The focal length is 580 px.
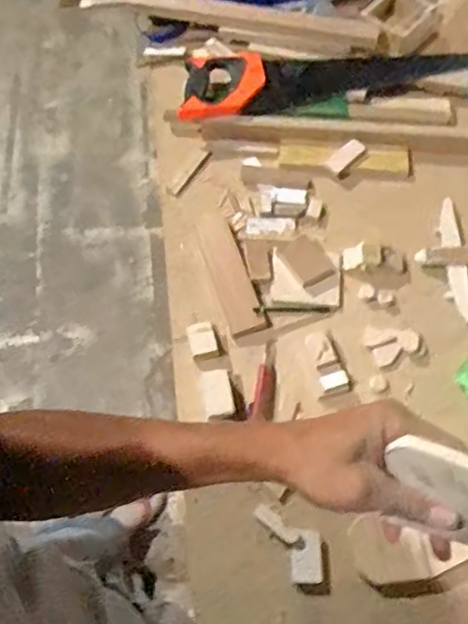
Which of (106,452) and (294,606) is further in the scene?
(294,606)

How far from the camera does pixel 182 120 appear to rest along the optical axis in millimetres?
954

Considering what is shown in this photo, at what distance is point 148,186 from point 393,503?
1690mm

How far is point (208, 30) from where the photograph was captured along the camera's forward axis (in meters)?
1.06

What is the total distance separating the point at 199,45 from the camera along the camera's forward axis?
1063 millimetres

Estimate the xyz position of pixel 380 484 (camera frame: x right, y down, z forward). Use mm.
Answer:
(91, 108, 363)

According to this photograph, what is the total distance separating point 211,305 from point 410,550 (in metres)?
0.41

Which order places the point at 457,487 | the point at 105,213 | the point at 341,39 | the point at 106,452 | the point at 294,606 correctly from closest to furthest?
the point at 457,487 → the point at 106,452 → the point at 294,606 → the point at 341,39 → the point at 105,213

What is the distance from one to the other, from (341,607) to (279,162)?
0.65 metres

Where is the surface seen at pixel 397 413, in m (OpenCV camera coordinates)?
(0.103, 0.065, 0.373)

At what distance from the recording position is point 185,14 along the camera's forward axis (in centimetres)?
104.7

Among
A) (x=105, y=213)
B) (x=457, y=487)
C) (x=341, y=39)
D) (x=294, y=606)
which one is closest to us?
(x=457, y=487)

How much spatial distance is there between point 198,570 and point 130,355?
1.07 meters

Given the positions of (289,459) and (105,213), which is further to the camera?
(105,213)

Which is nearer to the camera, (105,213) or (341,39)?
(341,39)

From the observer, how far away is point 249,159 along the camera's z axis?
945 mm

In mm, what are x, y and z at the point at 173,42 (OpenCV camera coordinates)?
(-112, -488, 1075)

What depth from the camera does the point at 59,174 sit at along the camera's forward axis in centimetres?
195.0

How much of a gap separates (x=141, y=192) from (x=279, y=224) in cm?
111.2

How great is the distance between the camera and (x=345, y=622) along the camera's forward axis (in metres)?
0.65

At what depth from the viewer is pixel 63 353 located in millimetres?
1693

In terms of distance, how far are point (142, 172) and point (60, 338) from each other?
24.73 inches

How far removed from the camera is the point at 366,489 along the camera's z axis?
362 millimetres
